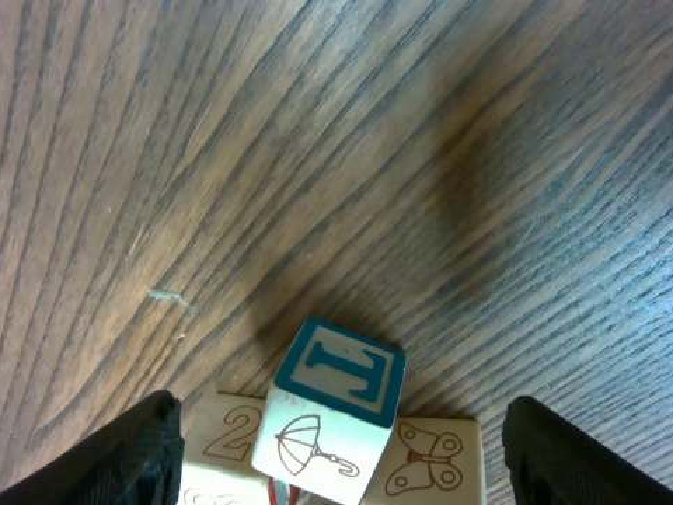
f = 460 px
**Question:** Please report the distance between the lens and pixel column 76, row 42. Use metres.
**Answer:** 0.114 metres

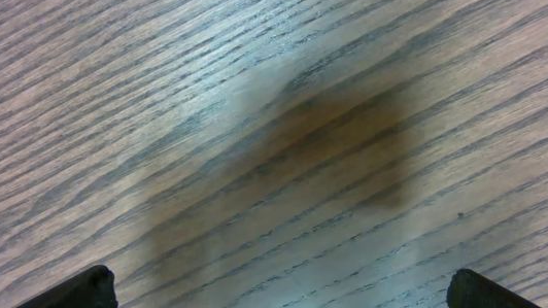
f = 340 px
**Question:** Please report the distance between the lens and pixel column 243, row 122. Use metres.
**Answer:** 0.119 metres

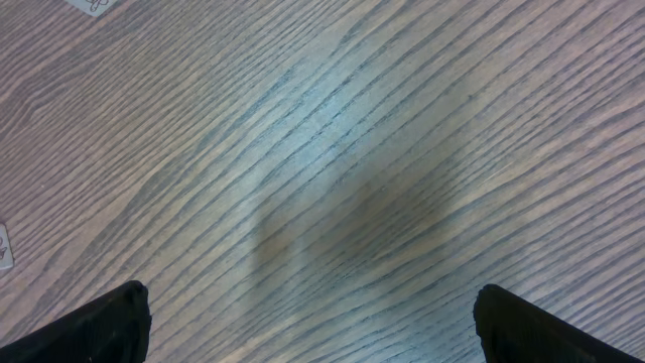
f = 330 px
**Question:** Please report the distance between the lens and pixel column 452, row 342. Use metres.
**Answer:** 0.189 metres

